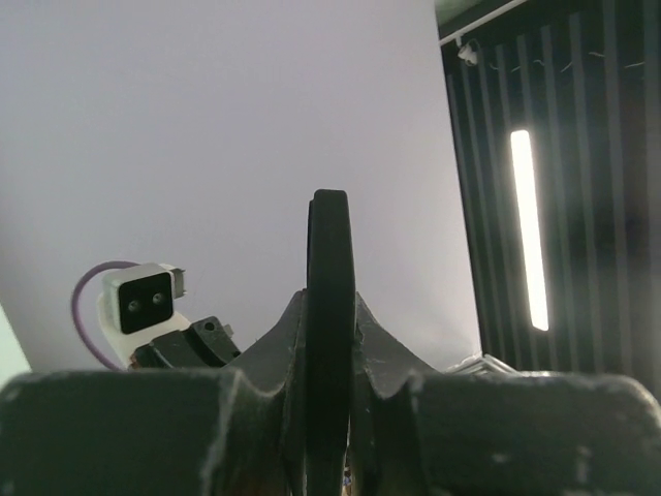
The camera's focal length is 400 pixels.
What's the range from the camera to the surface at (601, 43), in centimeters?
168.6 cm
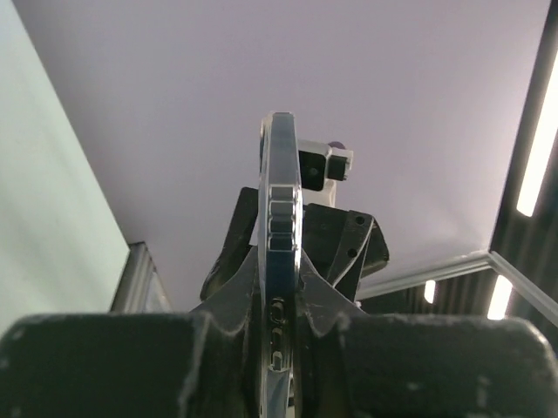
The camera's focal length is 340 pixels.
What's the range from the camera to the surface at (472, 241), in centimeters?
97.2 cm
